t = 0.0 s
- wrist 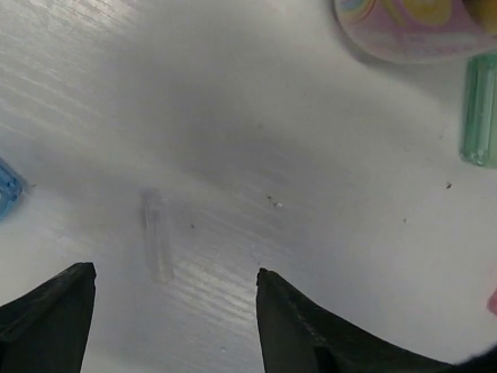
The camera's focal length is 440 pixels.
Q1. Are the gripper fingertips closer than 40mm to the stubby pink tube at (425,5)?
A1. No.

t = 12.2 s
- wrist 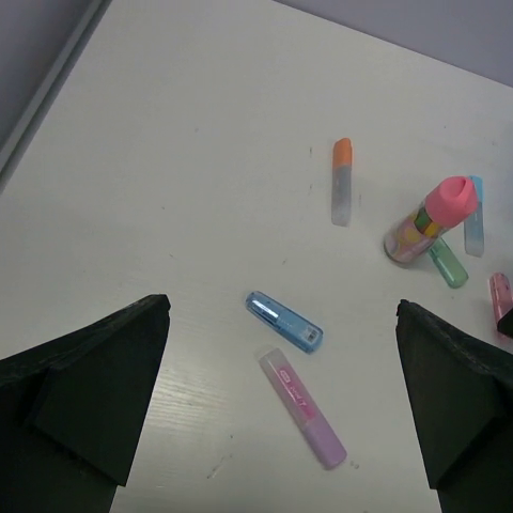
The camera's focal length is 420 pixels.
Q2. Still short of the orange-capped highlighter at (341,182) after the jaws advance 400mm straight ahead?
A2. No.

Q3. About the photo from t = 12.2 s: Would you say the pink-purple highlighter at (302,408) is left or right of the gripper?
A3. Right.

